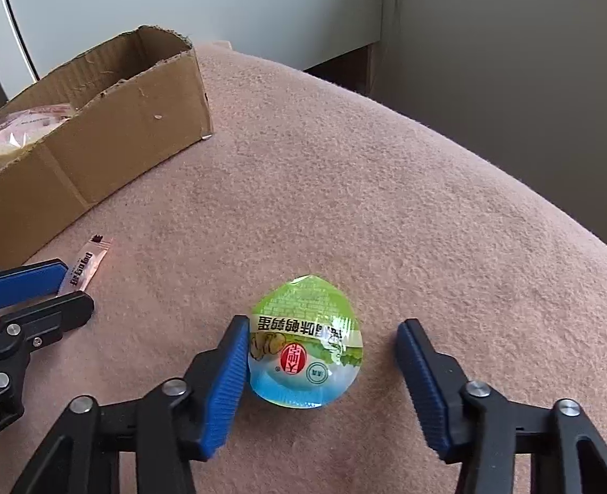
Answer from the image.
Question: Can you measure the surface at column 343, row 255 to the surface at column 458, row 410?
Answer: 8.7 cm

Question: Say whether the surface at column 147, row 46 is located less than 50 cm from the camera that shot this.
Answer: yes

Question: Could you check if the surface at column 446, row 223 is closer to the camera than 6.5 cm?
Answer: no

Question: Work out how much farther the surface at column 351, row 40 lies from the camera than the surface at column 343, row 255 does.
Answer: 40.8 cm

